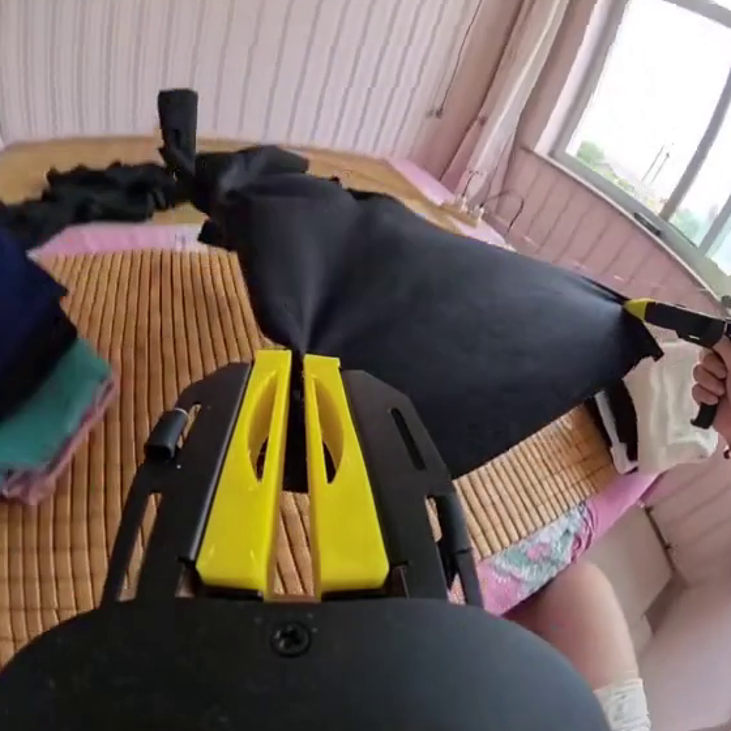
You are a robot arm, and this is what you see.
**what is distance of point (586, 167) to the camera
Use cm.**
~173.0 cm

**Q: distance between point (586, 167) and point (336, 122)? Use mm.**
~1431 mm

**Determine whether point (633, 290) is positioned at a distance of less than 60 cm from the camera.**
No

